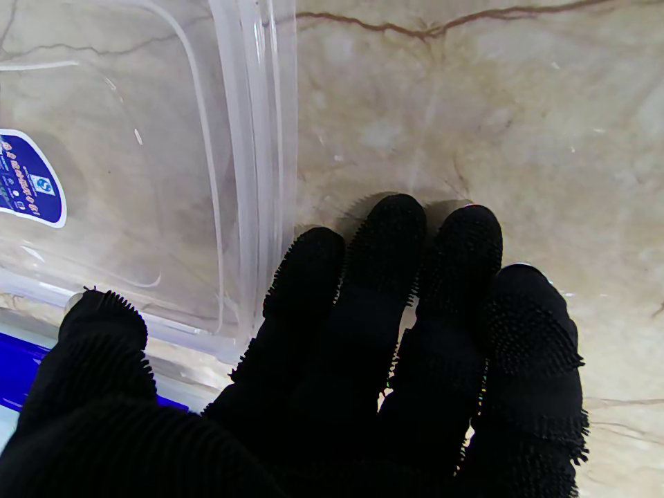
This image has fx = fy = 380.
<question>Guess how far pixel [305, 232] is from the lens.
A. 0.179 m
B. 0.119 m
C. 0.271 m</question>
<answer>B.</answer>
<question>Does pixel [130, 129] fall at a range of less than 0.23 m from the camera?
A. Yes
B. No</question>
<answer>A.</answer>
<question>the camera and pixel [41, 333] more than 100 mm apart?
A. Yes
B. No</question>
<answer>A.</answer>
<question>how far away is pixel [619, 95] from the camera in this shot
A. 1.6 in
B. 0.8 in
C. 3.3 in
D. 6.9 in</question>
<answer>C.</answer>
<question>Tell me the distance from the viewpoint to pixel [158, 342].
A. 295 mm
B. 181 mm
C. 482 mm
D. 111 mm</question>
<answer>B.</answer>
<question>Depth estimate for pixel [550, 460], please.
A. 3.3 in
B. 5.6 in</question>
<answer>A.</answer>
